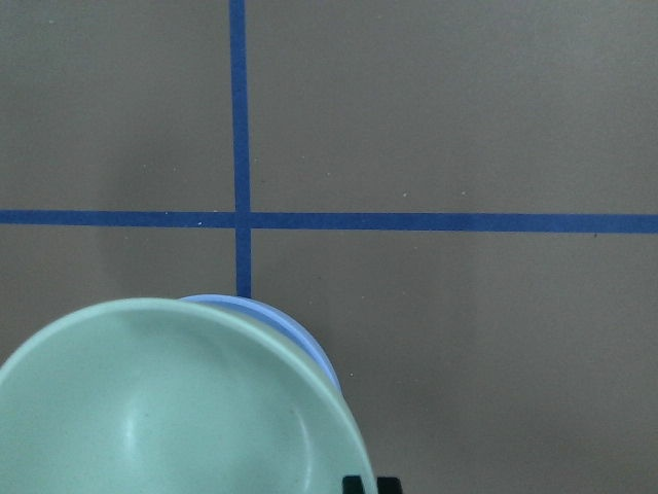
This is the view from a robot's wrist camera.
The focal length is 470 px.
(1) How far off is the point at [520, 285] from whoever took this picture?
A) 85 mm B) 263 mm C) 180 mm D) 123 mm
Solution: B
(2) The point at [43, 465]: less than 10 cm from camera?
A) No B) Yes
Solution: A
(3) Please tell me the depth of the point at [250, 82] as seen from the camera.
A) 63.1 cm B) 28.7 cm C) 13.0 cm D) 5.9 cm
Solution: B
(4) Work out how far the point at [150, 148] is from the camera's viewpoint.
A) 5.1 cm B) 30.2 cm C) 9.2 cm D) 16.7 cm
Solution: B
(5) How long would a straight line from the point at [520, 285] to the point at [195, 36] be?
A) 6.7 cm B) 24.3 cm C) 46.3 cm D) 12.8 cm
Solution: B
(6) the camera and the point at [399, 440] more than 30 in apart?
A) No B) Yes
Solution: A
